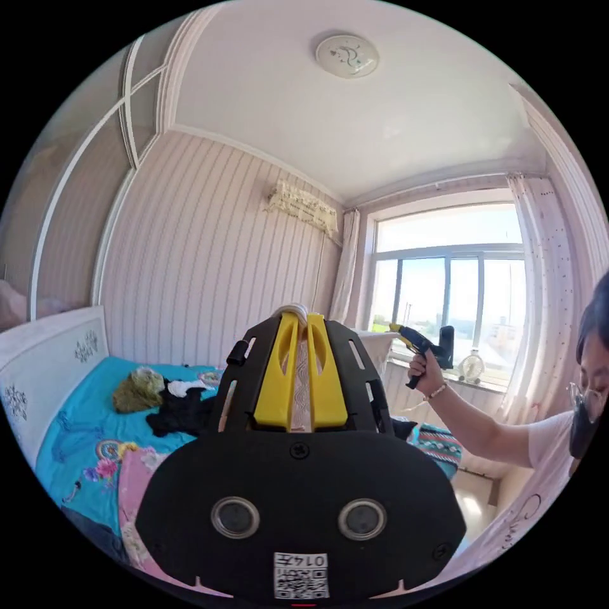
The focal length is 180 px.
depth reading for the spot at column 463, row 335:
5.2 ft
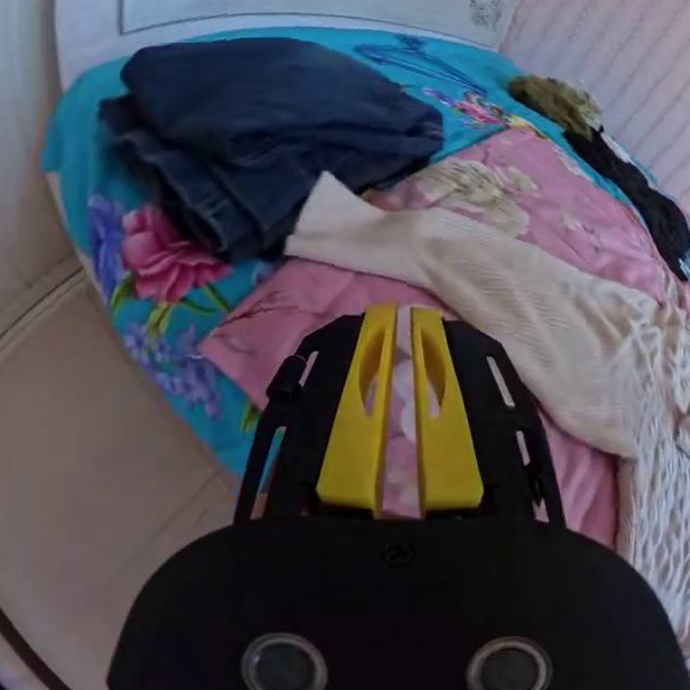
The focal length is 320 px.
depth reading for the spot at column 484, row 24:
3.1 ft
